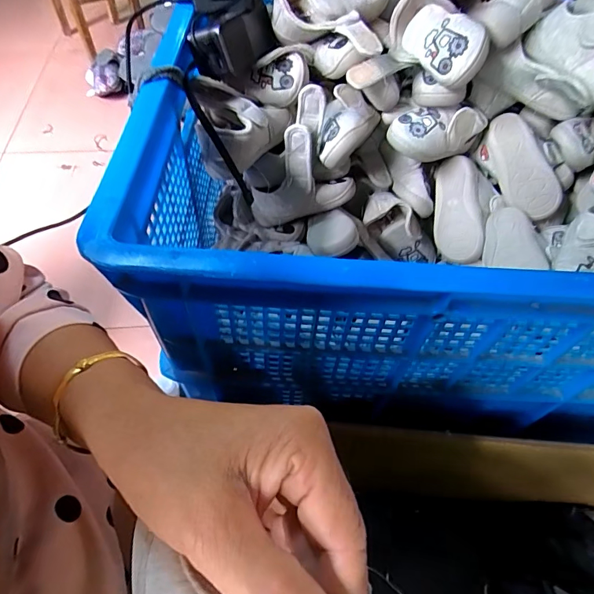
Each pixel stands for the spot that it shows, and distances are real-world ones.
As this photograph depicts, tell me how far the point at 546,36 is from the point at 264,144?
369mm

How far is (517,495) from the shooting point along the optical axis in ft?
2.113

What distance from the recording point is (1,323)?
24.5cm

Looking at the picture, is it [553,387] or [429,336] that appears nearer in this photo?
[429,336]

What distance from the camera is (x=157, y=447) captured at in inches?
6.07

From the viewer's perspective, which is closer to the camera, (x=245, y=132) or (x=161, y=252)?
(x=161, y=252)

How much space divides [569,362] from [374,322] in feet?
0.698

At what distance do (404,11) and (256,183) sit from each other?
280mm

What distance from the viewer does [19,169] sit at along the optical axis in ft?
3.947

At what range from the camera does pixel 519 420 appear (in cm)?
53.0

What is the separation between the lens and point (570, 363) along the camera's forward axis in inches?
16.19

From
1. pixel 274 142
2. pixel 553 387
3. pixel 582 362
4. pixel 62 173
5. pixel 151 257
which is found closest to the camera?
pixel 151 257

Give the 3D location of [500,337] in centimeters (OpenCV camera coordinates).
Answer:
(18.6, 3.7, 37.8)

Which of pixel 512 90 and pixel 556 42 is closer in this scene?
pixel 556 42

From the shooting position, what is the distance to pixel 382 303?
32.6 centimetres

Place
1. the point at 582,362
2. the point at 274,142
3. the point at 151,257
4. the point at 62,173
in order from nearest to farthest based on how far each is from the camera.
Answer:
1. the point at 151,257
2. the point at 582,362
3. the point at 274,142
4. the point at 62,173

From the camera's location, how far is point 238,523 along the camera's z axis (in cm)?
13.7

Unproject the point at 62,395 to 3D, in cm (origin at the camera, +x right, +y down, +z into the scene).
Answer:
(-11.5, 4.9, 20.6)

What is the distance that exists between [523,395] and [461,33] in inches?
16.91

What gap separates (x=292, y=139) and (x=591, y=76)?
0.363 m

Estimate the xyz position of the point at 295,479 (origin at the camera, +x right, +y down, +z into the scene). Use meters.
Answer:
(0.000, 0.065, 0.148)

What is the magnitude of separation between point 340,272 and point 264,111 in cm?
33.1

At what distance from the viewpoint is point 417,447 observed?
1.616 ft
